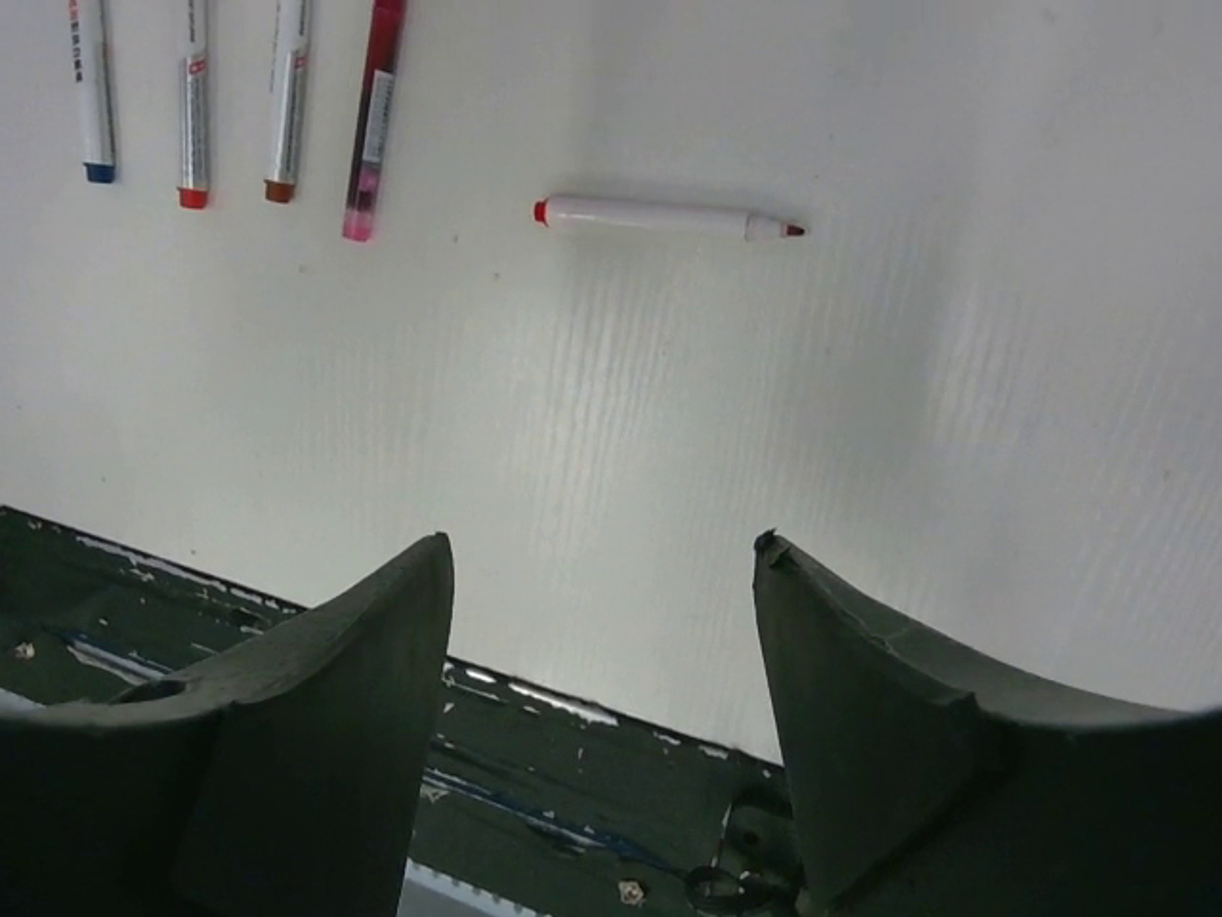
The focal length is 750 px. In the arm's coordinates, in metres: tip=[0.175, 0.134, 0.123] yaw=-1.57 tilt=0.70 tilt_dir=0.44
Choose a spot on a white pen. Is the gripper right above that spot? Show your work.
White pen: at (562, 209)
Where the gripper would land: (717, 426)
Offset right in the picture ≈ -0.053 m
Offset up in the picture ≈ 0.071 m
Picture right, in the arm's axes = (cos(yaw), sin(yaw)) = (cos(-1.57), sin(-1.57)) = (0.001, -1.000)
Picture up, in the arm's axes = (-sin(yaw), cos(yaw)) = (1.000, 0.001)
Move = offset right × picture right + offset up × picture up = -0.053 × (0.001, -1.000) + 0.071 × (1.000, 0.001) = (0.071, 0.053) m
Goal = tip + move = (0.175, 0.134) + (0.071, 0.053) = (0.246, 0.187) m
Distance to move = √(0.071² + 0.053²) = 0.089 m
Lined up (within 0.02 m)? 0.089 ≥ 0.02, so no
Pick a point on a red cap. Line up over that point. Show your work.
Red cap: at (193, 199)
Where the gripper would land: (717, 426)
Offset right in the picture ≈ -0.210 m
Offset up in the picture ≈ 0.077 m
Picture right, in the arm's axes = (cos(yaw), sin(yaw)) = (cos(-1.57), sin(-1.57)) = (0.001, -1.000)
Picture up, in the arm's axes = (-sin(yaw), cos(yaw)) = (1.000, 0.001)
Move = offset right × picture right + offset up × picture up = -0.210 × (0.001, -1.000) + 0.077 × (1.000, 0.001) = (0.077, 0.210) m
Goal = tip + move = (0.175, 0.134) + (0.077, 0.210) = (0.252, 0.344) m
Distance to move = √(0.077² + 0.210²) = 0.224 m
Lined up before the move (within 0.02 m)? 0.224 ≥ 0.02, so no
